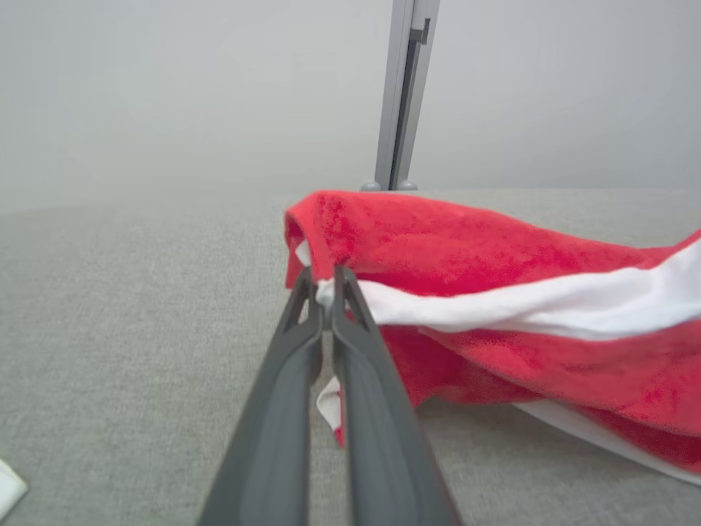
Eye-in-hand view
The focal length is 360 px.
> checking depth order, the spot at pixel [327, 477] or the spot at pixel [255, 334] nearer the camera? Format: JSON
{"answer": "spot at pixel [327, 477]"}
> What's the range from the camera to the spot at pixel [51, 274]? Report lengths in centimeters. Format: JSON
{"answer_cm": 24.2}
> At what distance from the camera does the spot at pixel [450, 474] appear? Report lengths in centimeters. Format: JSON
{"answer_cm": 15.1}
